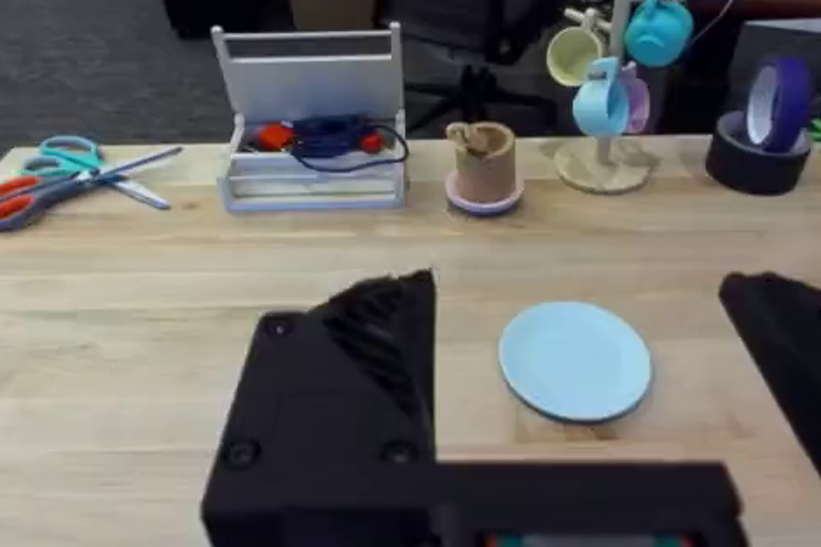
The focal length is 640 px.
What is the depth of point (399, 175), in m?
0.63
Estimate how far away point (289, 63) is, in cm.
64.6
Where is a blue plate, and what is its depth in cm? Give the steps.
Position in the image: (573, 355)
Endpoints: (500, 362), (650, 362)
Apparent size = 650 − 500 = 150 px
Real size ≈ 11.4 cm
Depth = focal length × real size ÷ apparent size = 640 × 11.4 ÷ 150 = 48.6 cm
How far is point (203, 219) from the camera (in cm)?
64.4
